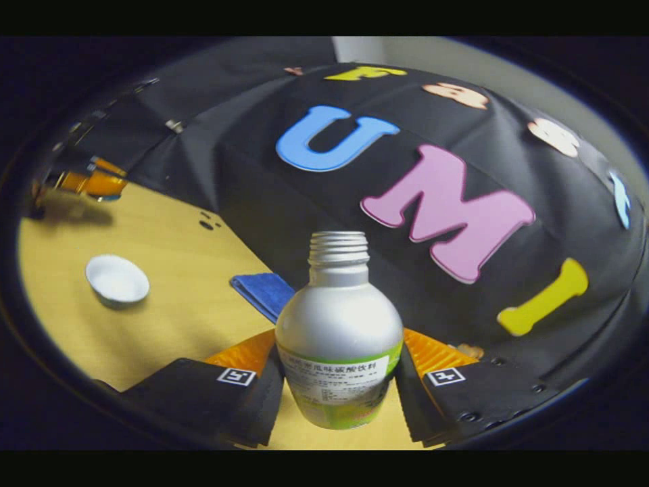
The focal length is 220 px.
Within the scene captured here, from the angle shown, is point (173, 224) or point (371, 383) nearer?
point (371, 383)

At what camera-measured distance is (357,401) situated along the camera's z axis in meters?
0.08

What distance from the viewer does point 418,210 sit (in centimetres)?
46.4

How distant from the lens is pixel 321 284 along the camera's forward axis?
0.10 meters

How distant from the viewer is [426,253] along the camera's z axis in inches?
17.89

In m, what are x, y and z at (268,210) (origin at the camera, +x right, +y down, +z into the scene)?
(-0.166, -0.109, 0.608)

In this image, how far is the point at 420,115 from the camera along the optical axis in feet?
1.52

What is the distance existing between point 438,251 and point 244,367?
1.537 feet

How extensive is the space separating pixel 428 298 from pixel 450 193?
290 millimetres

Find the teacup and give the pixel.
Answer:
[116,280]

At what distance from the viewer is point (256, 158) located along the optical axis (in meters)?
0.55

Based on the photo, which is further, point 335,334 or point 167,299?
point 167,299

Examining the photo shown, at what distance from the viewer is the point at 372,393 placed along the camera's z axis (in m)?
0.08

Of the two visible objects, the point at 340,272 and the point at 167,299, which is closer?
the point at 340,272

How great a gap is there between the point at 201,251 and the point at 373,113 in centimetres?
60.5

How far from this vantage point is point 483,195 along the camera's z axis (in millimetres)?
404

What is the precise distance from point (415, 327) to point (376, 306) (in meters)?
0.46

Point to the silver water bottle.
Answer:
(339,338)

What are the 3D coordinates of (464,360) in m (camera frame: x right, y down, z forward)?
(0.068, 0.066, 0.075)
